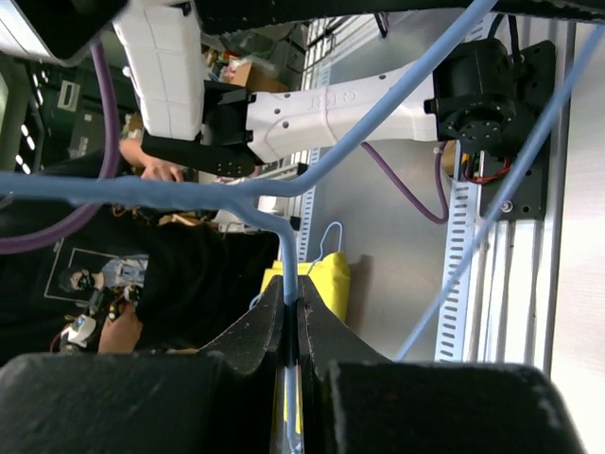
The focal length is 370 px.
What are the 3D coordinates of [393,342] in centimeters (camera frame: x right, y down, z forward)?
(13.2, 16.3, 53.4)

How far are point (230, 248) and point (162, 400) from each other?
39.80 inches

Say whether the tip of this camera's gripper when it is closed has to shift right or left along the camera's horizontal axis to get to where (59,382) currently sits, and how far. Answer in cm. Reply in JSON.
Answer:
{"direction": "left", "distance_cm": 1.7}

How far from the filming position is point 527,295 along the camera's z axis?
38.4cm

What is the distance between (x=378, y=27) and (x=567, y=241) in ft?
1.612

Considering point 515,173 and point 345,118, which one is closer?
point 345,118

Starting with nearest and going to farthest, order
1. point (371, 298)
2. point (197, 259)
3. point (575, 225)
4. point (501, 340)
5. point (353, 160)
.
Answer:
point (575, 225) < point (501, 340) < point (371, 298) < point (353, 160) < point (197, 259)

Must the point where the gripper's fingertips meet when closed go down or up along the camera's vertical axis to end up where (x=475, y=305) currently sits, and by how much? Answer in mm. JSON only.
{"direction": "down", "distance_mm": 68}

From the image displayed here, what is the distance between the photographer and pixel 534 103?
40.0cm

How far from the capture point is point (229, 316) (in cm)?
99.8

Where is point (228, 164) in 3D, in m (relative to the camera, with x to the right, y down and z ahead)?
(-0.084, -0.075, 0.419)

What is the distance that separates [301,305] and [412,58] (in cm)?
59.9

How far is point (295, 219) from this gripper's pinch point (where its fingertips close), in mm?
646

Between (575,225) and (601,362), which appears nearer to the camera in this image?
(601,362)

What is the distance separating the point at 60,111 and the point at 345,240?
4.487 metres

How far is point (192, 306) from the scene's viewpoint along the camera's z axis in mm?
952

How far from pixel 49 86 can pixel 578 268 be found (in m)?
4.908

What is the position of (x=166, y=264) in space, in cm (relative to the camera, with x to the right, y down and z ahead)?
(-34.2, 8.6, 93.3)

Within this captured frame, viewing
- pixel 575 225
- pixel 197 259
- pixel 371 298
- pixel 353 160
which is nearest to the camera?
pixel 575 225

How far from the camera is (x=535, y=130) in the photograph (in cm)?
38.6

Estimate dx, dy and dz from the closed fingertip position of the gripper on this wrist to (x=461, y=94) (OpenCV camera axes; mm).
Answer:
(144, -140, 175)

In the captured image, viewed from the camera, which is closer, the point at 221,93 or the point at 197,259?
the point at 221,93

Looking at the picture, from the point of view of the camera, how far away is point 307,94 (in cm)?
37.9

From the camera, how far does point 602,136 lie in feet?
1.143

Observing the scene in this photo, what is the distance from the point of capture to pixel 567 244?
0.360 metres

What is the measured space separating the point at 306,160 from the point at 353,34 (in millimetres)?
271

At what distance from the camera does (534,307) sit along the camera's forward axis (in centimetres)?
37.6
